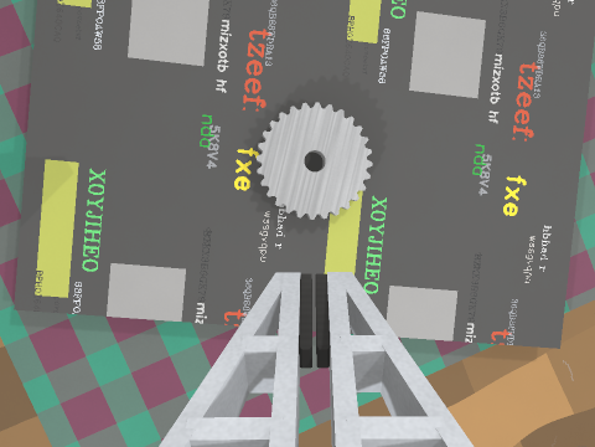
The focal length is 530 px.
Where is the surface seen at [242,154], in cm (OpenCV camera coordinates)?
(-2.3, -2.8, 21.9)

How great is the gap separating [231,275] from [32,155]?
0.092 metres

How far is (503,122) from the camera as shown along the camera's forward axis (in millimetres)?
227

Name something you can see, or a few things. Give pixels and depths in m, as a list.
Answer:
- gear [334, 152]: 0.214 m
- book [200, 111]: 0.217 m

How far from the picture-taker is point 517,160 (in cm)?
22.8

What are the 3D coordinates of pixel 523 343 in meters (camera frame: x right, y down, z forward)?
(0.100, 0.053, 0.232)

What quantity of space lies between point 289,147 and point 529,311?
128mm

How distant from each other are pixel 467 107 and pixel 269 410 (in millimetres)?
158

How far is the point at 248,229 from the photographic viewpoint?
0.221 metres

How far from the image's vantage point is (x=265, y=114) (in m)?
0.219

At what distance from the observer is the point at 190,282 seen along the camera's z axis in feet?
0.721

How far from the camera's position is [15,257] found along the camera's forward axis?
225 millimetres

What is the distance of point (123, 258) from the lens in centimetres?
21.8

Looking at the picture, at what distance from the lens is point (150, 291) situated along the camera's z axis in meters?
0.219

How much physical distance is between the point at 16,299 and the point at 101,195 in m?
0.054
